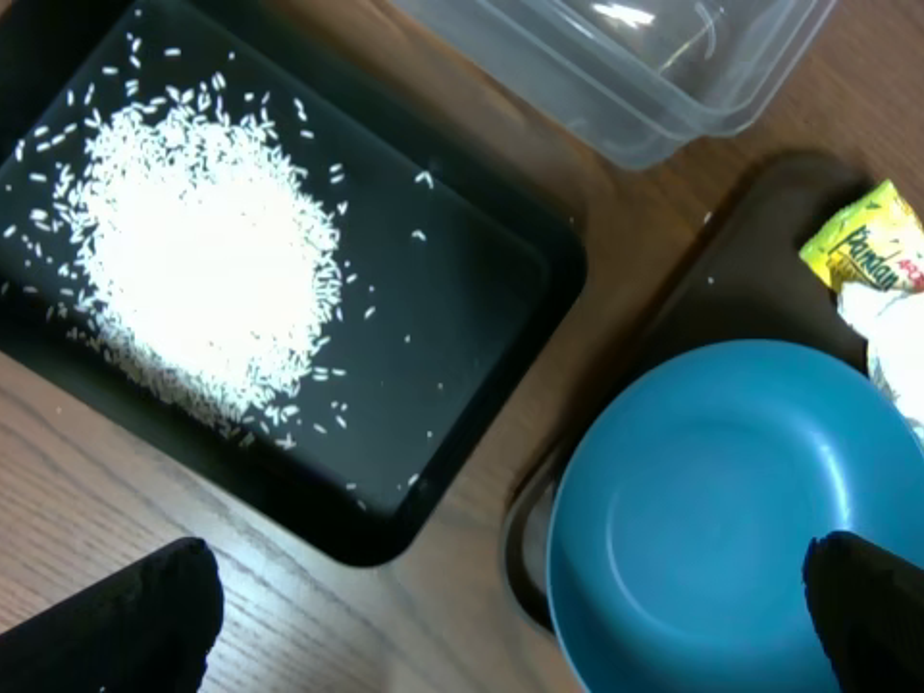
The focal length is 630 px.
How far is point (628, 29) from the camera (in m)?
0.34
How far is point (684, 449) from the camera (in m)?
0.34
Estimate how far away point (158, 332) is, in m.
0.30
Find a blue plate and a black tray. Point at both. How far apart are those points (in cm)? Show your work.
Blue plate: at (749, 453), depth ≈ 34.1 cm
Black tray: at (472, 289), depth ≈ 32.5 cm
Gap in the image plane ≈ 17.4 cm
Depth gap = 34.1 - 32.5 = 1.6 cm
Total distance = sqrt(gap in the image plane^2 + depth gap^2) = sqrt(17.4^2 + 1.6^2) = 17.5 cm
